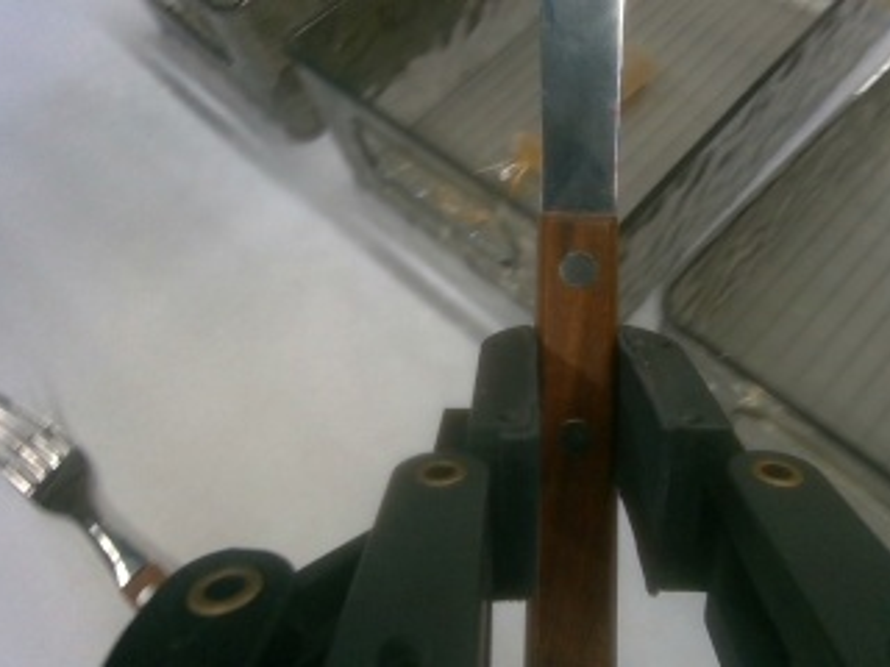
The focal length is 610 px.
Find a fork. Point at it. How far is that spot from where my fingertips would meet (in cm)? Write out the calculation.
Where the fingertips would meet: at (570, 369), depth ~ 11.2 cm
Fork: at (26, 446), depth ~ 24.2 cm
Ahead = object depth - fingertip depth = 24.2 - 11.2 = 13.0 cm
Right of the fingertips ~ -20.9 cm
Down from the fingertips ~ 3.9 cm
Distance = sqrt(ahead**2 + right**2 + down**2) = sqrt(13.0**2 + (-20.9)**2 + 3.9**2) = 24.9 cm
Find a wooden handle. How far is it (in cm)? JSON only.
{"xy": [574, 604], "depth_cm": 8.4}
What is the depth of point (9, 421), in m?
0.248
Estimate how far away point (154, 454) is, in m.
0.239
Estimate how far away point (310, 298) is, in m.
0.265
